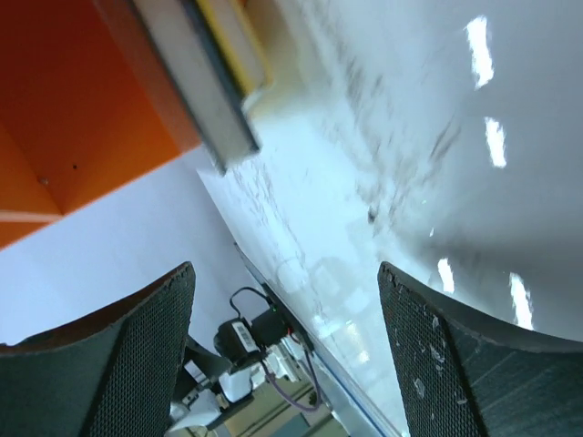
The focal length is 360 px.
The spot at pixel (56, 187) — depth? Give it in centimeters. around 37.1 cm
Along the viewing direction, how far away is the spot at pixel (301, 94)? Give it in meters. around 0.161 m
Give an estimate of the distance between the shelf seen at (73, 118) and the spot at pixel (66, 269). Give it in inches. around 22.0 in
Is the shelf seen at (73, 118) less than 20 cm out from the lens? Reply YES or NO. NO
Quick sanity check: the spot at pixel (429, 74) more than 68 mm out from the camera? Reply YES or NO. YES
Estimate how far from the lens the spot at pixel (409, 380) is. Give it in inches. around 4.3 in
